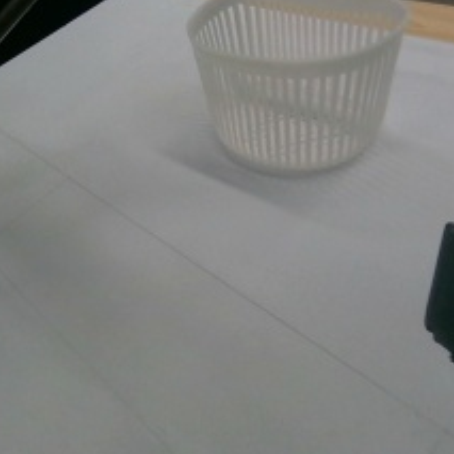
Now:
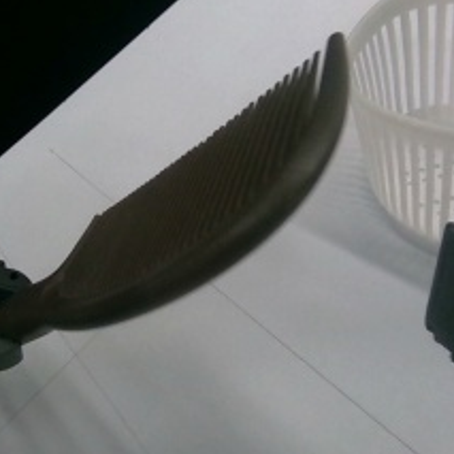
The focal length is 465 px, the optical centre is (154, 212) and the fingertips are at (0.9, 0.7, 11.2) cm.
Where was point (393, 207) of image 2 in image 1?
[225, 138]
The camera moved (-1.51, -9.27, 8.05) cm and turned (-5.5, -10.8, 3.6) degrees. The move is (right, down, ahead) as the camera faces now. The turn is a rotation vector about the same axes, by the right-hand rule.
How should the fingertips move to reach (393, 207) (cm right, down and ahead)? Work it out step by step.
Match in image 1: (225, 138)
Lens distortion: small
Without the rotation = (225, 138) rotated by (5.5, 10.8, -3.6) degrees = (314, 79)
Parallax in y = 79 - 207 = -128 px
Pixels from centre = 79 - 212 = -133 px
Depth = (focal length × move down - pixels from centre × move ahead) / parallax = (465 × (-9.27) - (-133) × 8.05) / (-128) = (-4310.55 - (-1070.65)) / (-128) = -3239.9 / (-128) = 25.3 cm
Right of the camera = (x - centre x) × depth / focal length = (393 - 154) × 25.3 / 465 = 13.0 cm
Down from the camera = (y - centre y) × depth / focal length = (207 - 212) × 25.3 / 465 = -0.3 cm
Offset = (right, down, depth) - fingertips = (13.0, -0.3, 25.3) - (0.9, 0.7, 11.2) = (12.1, -1.0, 14.1) cm
Between the fingers? no
